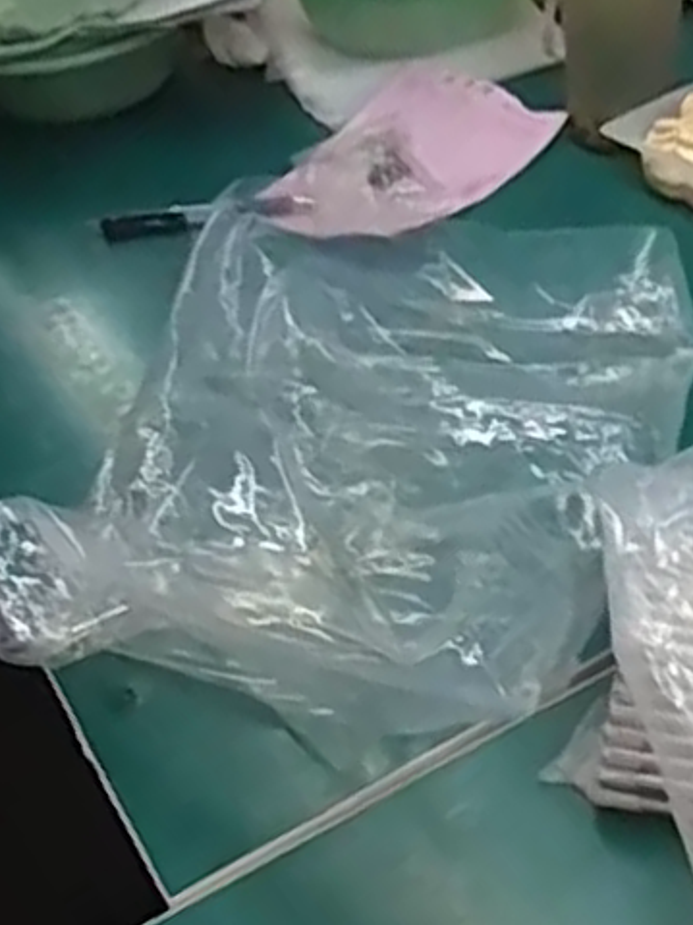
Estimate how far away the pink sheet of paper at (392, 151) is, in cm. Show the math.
Edges: (258, 203), (563, 115)
Physical span ≈ 19.9 cm
Span in the image = √((563 - 258)² + (203 - 115)²) = 317 px
Focal length ≈ 1220 px
Depth = focal length × physical span / span in the image = 1220 × 19.9 / 317 = 76.6 cm
